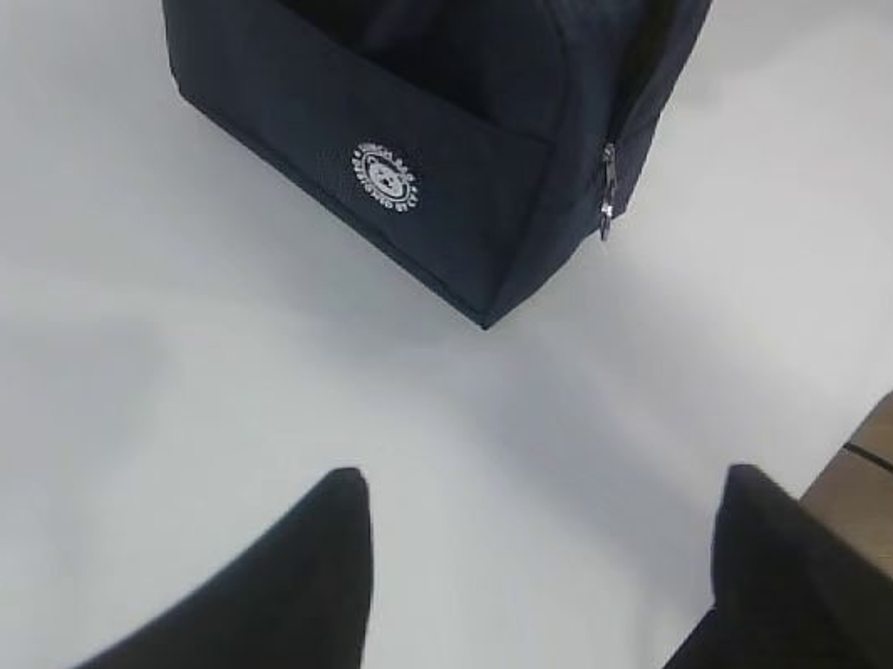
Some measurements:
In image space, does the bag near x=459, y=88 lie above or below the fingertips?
above
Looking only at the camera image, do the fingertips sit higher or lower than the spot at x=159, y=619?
higher
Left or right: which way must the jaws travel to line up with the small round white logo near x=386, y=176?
left
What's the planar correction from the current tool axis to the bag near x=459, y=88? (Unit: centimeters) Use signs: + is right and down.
-2.9, -3.9
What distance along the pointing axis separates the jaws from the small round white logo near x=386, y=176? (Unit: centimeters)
25.0
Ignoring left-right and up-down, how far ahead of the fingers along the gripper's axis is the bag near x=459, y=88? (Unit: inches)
8.3
